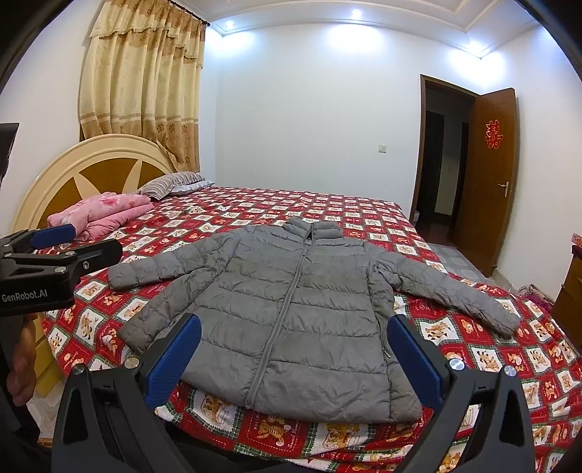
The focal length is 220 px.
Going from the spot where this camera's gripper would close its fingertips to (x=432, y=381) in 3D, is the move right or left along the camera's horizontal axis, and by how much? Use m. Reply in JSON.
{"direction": "right", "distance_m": 0.055}

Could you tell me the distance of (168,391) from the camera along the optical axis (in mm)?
73

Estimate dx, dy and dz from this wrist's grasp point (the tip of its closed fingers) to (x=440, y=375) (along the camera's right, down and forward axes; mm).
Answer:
(57, 13, -66)

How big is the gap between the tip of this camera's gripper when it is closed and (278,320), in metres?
0.285

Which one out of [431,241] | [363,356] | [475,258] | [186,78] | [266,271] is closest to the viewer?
[363,356]

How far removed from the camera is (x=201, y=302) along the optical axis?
41.6 cm

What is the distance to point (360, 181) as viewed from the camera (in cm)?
236.1

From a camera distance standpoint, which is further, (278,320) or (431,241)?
(431,241)

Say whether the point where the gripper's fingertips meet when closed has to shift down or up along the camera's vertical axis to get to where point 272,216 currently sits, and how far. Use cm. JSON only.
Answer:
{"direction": "up", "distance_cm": 19.4}

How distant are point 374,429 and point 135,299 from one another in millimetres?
540

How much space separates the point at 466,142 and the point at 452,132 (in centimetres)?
32.8

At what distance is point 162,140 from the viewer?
1.607 metres

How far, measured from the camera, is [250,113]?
7.504 ft

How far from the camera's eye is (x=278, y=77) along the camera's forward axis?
2.046 m

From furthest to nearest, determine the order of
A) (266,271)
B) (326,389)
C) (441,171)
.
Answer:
1. (441,171)
2. (266,271)
3. (326,389)

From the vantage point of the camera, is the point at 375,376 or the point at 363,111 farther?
the point at 363,111

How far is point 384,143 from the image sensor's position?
2136 mm

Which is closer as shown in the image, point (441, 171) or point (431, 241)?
point (431, 241)

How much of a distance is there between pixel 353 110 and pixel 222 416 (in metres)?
2.664

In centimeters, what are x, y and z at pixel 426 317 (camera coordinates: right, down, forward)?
(28.5, 14.6, 40.7)

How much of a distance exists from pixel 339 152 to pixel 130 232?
2.183 m

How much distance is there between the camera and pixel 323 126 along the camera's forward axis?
220.5cm

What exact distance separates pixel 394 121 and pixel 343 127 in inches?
23.19

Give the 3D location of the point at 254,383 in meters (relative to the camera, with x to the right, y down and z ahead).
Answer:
(-0.058, 0.195, 0.283)

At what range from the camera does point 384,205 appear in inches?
54.60

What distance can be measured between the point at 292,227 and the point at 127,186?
146.4cm

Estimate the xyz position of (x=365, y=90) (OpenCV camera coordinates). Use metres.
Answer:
(0.796, -1.780, 1.932)
